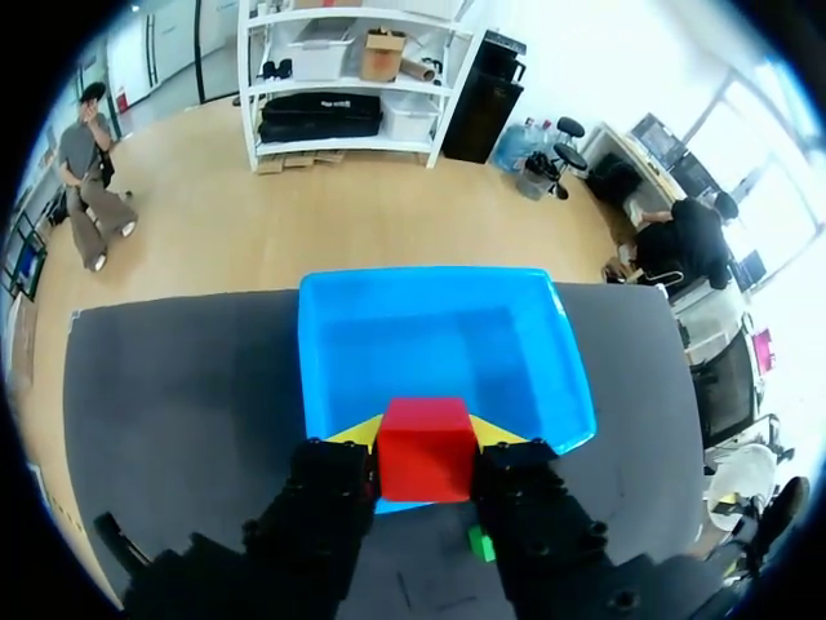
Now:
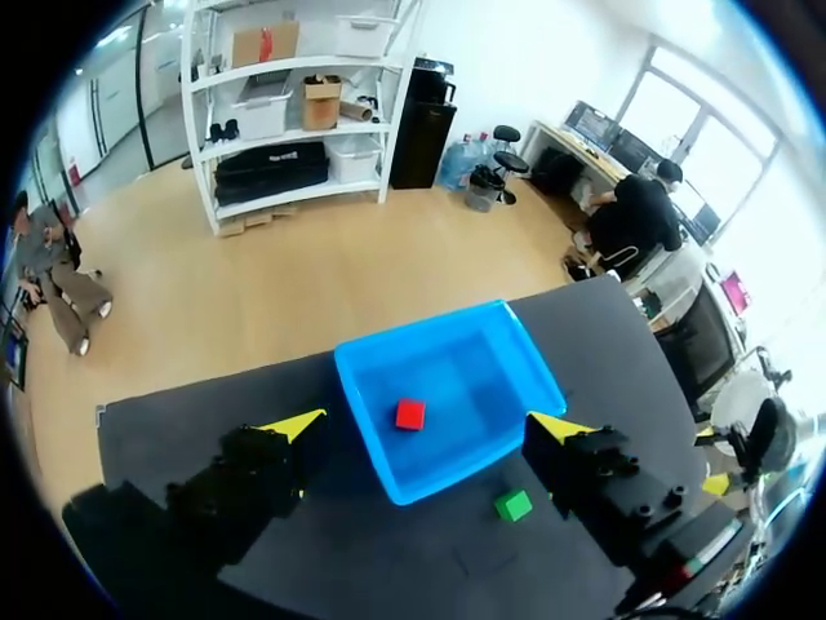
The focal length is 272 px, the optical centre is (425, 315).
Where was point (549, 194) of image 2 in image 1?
[601, 199]
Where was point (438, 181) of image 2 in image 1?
[492, 159]
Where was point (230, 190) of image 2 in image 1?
[274, 128]
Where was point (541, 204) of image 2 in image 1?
[592, 207]
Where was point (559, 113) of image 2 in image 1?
[627, 121]
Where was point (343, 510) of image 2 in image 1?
[275, 490]
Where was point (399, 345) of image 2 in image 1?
[394, 293]
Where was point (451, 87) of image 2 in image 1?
[520, 66]
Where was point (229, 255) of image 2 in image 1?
[261, 191]
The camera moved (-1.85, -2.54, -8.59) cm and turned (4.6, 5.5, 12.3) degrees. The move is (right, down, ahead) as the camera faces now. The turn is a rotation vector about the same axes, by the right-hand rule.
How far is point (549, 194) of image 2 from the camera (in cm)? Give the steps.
Same point in image 1: (601, 199)
Lens distortion: too large to triangulate
Estimated depth ≈ 243.6 cm
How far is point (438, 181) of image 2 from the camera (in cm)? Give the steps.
Same point in image 1: (492, 159)
Lens distortion: too large to triangulate
Estimated depth ≈ 195.5 cm
